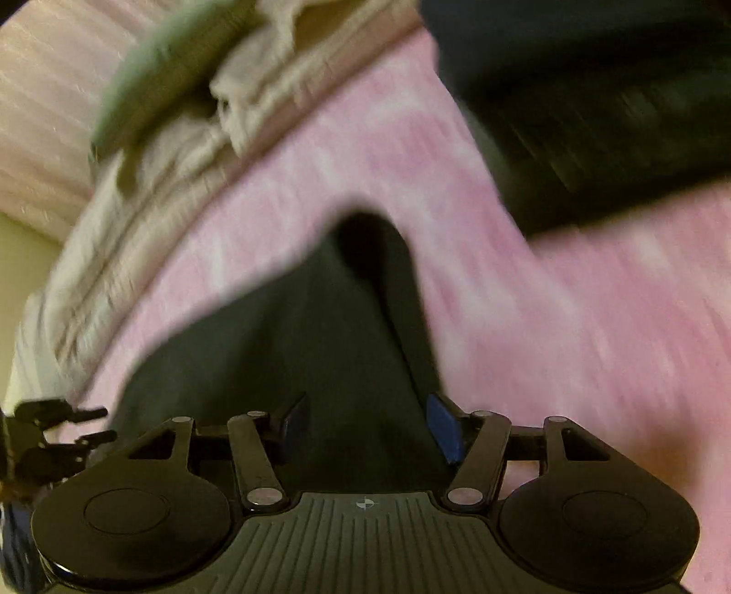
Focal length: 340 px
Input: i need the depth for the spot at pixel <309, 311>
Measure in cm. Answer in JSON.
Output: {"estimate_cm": 25.8}
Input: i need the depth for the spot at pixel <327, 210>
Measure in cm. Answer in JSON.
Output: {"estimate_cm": 33.0}
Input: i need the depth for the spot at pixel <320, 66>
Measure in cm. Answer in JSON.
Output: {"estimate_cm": 38.8}
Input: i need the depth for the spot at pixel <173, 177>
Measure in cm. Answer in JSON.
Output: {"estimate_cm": 45.1}
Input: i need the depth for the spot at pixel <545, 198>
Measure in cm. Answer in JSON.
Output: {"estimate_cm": 16.4}
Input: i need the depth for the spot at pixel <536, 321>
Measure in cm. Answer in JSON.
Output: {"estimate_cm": 18.5}
